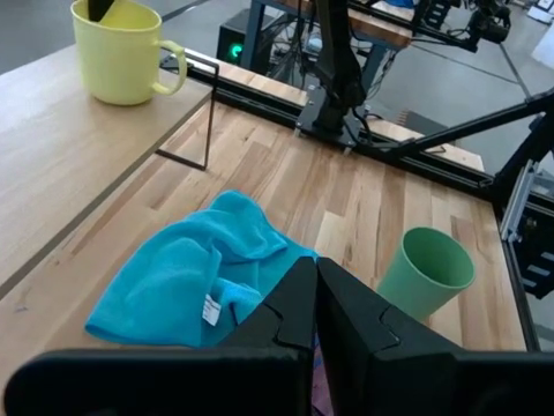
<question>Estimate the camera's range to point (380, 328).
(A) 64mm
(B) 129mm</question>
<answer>A</answer>
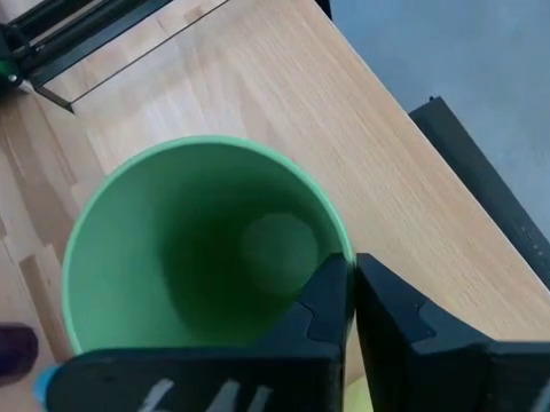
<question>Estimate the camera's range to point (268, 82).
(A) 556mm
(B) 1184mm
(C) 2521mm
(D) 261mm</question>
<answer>D</answer>
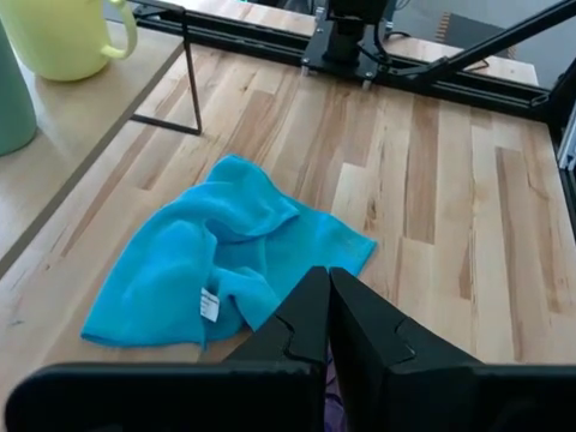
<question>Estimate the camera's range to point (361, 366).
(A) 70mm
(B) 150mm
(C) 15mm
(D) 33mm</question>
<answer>A</answer>
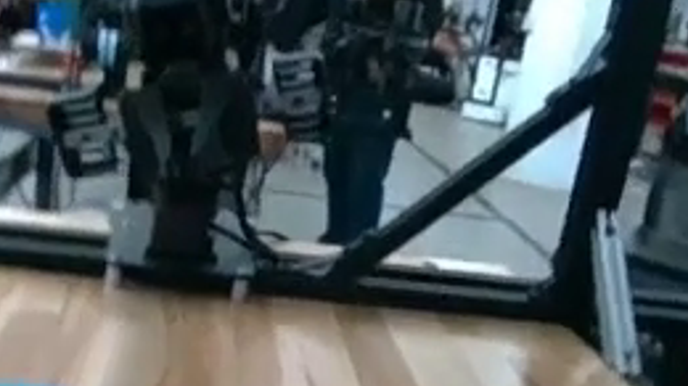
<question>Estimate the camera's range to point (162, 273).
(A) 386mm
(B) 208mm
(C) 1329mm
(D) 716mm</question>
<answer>D</answer>
